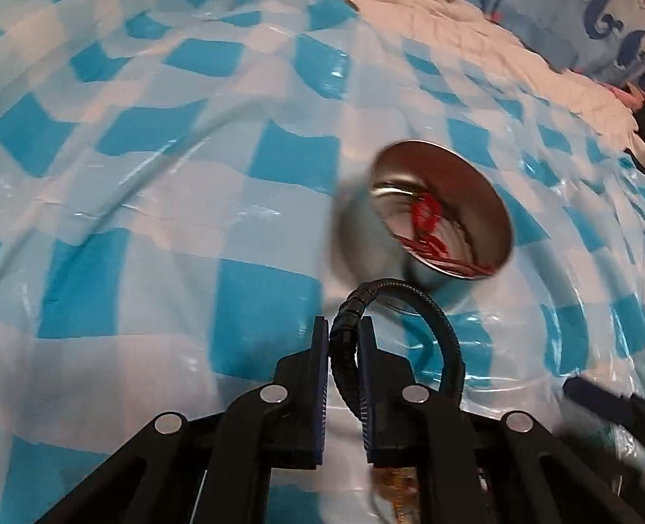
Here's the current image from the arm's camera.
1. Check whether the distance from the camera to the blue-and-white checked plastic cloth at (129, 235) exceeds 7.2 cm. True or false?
True.
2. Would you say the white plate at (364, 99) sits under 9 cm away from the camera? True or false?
This photo doesn't show any white plate.
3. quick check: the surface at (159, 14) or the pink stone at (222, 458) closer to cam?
I can't spot any pink stone.
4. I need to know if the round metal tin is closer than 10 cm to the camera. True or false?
False.
